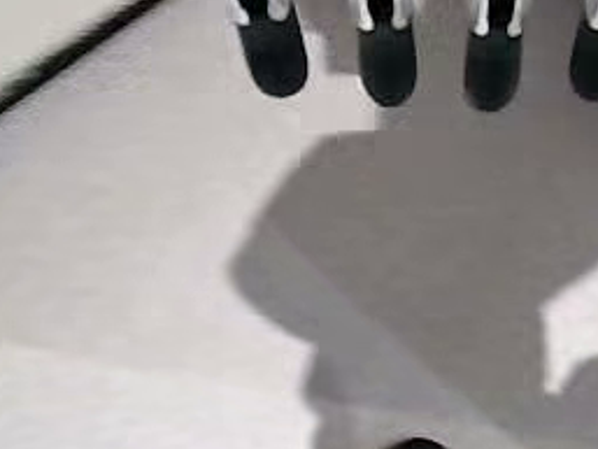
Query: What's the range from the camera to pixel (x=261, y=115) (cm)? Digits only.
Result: 63.7
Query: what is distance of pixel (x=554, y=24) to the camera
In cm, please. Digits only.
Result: 68.6
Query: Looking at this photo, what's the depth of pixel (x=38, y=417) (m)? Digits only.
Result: 0.542
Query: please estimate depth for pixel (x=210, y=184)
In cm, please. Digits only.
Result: 61.3
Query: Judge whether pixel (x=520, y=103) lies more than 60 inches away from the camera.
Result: No
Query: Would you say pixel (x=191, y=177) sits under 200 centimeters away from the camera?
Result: Yes
